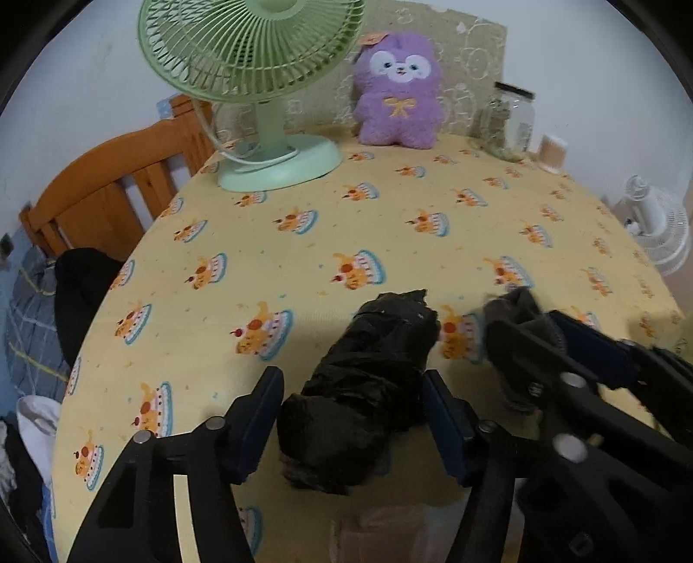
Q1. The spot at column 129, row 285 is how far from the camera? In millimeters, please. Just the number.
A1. 184

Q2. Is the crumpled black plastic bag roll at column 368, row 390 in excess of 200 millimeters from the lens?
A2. No.

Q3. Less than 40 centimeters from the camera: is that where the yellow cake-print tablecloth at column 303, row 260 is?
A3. Yes.

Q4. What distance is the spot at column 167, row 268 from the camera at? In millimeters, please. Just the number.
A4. 194

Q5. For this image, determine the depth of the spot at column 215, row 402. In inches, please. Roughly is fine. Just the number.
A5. 5

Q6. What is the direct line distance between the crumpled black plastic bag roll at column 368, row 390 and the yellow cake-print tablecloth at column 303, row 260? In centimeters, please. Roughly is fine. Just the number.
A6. 12

